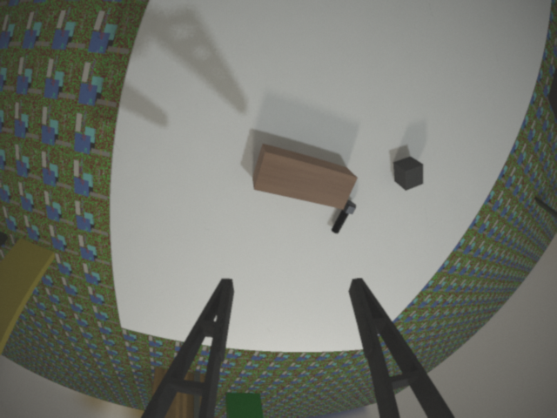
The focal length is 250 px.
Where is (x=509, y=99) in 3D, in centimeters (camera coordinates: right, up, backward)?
(33.2, 15.7, -21.9)

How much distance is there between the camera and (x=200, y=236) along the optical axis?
0.258m

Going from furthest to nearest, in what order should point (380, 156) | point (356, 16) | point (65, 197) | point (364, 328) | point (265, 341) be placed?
point (65, 197) → point (265, 341) → point (380, 156) → point (356, 16) → point (364, 328)

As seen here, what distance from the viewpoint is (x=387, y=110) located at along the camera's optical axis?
215 mm

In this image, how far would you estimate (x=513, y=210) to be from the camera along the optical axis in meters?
1.395

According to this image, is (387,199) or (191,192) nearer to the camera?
(191,192)

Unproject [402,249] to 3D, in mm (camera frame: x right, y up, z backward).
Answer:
(178, -58, -321)

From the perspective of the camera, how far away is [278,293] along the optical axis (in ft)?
1.060

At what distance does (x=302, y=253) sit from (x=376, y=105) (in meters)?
0.185

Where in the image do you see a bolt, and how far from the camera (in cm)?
(343, 216), 25.8 cm

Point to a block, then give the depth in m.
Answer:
[302, 177], 0.211 m

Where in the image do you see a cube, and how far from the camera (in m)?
(408, 172), 0.227 m

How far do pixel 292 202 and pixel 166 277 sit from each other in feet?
0.601

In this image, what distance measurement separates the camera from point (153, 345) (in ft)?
4.898

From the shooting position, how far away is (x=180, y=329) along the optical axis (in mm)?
343

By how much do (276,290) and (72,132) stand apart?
1004 mm

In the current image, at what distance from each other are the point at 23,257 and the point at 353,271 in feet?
5.172

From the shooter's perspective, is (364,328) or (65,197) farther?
(65,197)

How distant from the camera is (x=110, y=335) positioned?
4.583ft

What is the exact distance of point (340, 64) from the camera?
0.188 m
